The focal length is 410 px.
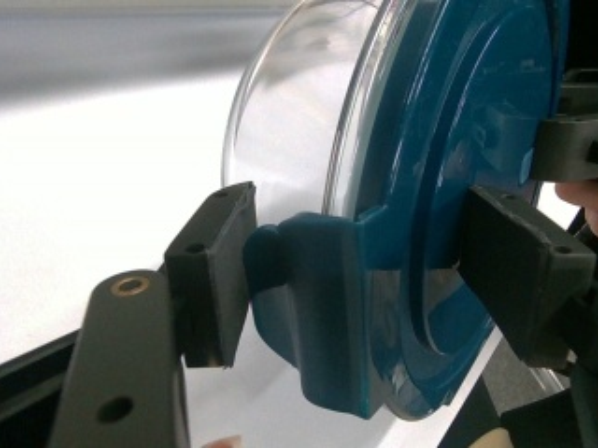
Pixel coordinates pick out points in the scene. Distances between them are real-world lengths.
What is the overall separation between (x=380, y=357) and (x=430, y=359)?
36 mm

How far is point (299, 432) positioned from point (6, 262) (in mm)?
138

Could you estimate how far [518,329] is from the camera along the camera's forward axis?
3.22 inches

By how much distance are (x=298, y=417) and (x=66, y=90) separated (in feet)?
0.619

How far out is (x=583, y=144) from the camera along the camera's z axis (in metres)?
0.137

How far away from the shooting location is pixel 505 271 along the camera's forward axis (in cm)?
8.7

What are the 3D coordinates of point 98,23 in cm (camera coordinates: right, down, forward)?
(-10.7, -10.8, 22.6)

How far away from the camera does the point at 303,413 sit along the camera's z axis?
19.0 centimetres

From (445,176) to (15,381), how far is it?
9.1 centimetres

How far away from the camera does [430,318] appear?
108mm

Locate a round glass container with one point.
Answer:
(288, 120)

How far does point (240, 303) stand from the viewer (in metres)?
0.093

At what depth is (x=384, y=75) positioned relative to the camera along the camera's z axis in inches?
3.34

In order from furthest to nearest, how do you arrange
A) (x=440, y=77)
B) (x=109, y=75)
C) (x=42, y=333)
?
(x=109, y=75) → (x=42, y=333) → (x=440, y=77)

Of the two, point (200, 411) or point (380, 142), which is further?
point (200, 411)

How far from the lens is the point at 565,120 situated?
135 millimetres

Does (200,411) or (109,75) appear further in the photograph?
(109,75)

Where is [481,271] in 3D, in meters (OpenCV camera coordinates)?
(0.046, 0.012, 0.098)
